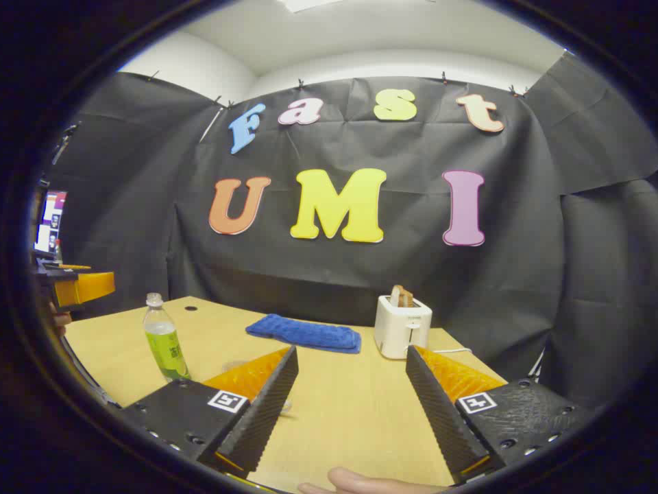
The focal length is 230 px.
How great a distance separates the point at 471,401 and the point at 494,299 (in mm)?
728

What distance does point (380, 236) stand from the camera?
737mm

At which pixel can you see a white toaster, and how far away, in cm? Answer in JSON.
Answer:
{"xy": [403, 326], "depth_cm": 49.0}

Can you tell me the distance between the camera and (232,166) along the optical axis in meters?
0.99

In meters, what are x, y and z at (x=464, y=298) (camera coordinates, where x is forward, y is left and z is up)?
(0.638, -0.463, -0.204)

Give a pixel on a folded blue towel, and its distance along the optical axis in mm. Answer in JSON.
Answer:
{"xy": [305, 333], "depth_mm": 640}

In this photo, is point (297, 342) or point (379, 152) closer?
point (297, 342)

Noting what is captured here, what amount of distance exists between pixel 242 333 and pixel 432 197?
82.0 cm

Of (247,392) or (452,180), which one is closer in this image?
(247,392)

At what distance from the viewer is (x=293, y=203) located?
85.0cm

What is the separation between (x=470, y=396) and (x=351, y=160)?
0.89 m

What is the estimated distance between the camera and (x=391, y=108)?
2.655ft

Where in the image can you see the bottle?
[164, 339]

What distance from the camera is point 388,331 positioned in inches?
20.06

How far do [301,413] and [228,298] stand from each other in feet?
2.40

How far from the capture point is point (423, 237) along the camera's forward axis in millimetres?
683

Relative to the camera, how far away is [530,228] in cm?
51.7

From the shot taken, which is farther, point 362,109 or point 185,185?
point 185,185

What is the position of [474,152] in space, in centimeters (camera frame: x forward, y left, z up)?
(64.1, -54.6, 42.3)

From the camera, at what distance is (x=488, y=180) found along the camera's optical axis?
23.69 inches
